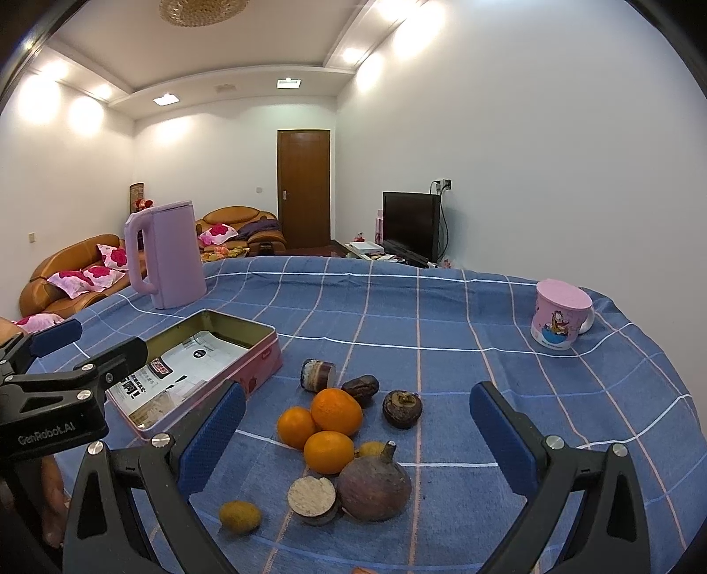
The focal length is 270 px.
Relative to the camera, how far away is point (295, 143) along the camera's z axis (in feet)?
12.39

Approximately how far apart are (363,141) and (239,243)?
195.0cm

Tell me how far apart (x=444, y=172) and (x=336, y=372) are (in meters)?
1.71

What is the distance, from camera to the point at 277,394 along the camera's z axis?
0.27 metres

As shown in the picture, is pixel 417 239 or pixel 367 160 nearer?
pixel 417 239

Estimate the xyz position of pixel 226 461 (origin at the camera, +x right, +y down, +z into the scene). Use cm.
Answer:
(-11.0, 13.4, 18.3)

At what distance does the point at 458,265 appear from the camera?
1.63m

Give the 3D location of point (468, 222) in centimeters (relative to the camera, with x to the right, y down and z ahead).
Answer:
(66.7, -48.9, 147.8)

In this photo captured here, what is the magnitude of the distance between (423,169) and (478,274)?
1.68 metres

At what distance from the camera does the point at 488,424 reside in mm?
86

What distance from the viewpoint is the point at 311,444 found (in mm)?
183

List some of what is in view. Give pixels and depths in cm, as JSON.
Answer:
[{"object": "wrinkled dark oval fruit", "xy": [361, 389], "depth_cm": 24.7}, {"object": "round dark brown fruit", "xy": [401, 409], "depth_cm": 23.1}, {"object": "small yellow-green oval fruit", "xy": [240, 517], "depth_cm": 12.8}, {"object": "pink cartoon mug", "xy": [559, 320], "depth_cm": 31.8}, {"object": "stem", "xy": [388, 452], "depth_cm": 15.1}, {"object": "blue checked tablecloth", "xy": [442, 318], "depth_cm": 43.4}]

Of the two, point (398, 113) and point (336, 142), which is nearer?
point (398, 113)

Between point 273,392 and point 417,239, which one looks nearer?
point 273,392

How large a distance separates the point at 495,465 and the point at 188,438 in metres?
0.22

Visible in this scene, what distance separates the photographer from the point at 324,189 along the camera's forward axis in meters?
4.23

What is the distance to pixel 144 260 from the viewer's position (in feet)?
8.33

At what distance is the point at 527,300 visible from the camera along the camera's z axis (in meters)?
0.42
